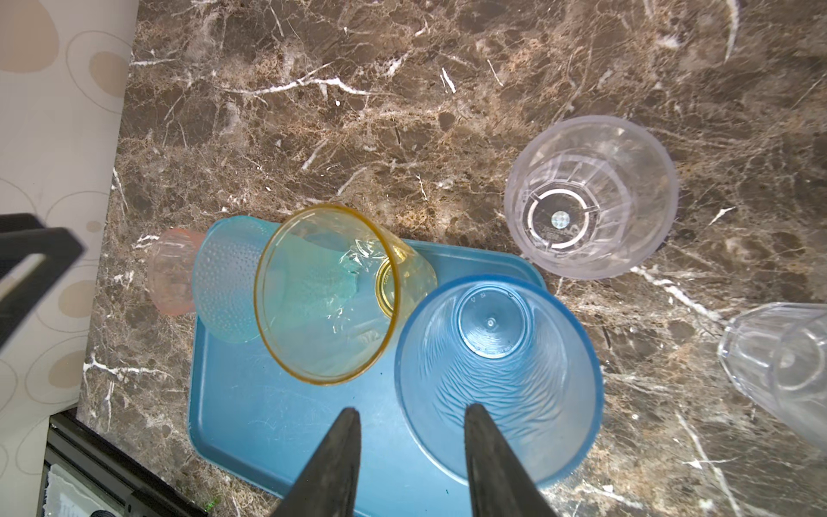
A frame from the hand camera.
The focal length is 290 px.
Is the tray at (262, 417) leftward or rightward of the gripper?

left

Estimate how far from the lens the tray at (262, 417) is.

32.8 centimeters

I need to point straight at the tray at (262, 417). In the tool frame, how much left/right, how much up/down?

16.8 centimeters to the left and 21.3 centimeters down

